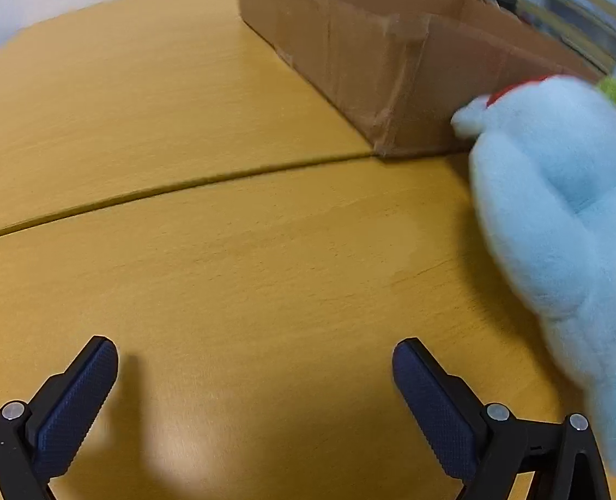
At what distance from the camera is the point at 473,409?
74 mm

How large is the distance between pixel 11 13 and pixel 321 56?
876 millimetres

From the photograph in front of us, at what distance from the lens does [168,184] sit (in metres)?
0.173

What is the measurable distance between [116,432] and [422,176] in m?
0.212

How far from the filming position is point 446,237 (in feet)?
0.569

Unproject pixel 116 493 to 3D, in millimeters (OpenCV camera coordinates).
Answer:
(-65, 91, 83)

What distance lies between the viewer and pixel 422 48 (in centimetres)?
13.5

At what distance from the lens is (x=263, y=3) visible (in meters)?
0.274

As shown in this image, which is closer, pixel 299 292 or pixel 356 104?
pixel 299 292

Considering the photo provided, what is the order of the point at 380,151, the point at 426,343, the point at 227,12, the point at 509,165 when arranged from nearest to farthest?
the point at 509,165, the point at 426,343, the point at 380,151, the point at 227,12

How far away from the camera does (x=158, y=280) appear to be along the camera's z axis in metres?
0.139

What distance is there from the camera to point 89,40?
1.095 feet

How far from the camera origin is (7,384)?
0.309ft

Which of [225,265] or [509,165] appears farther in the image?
[225,265]

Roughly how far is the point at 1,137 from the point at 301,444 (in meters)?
0.329

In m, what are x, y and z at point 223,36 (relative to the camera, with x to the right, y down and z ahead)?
(-0.089, -0.249, 0.324)

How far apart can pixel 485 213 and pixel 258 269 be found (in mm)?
99

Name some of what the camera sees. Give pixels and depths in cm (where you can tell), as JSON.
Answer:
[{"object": "blue plush", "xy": [587, 248]}, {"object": "counter", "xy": [206, 259], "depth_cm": 14.8}]
